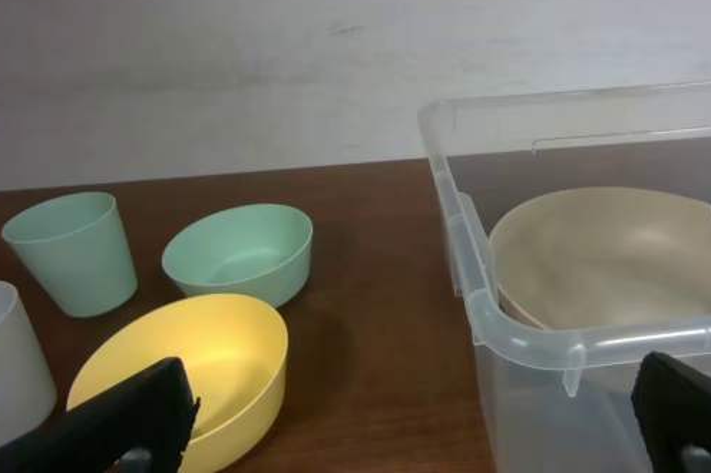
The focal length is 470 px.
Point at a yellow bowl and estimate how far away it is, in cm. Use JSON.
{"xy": [221, 330], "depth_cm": 31.7}
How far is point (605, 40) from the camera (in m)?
0.569
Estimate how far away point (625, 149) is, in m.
0.403
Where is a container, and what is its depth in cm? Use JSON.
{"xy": [521, 148], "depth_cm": 39.7}
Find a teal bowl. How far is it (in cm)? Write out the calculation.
Location: (240, 252)
Opposite edges: (170, 243), (308, 259)
Size in pixels = sqrt((308 - 170)^2 + (259 - 243)^2) = 139 px
Actual size ≈ 11.3 cm
Distance = focal length * actual size / size in pixels = 470 * 11.3 / 139 = 38.2 cm
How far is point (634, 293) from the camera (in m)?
0.355
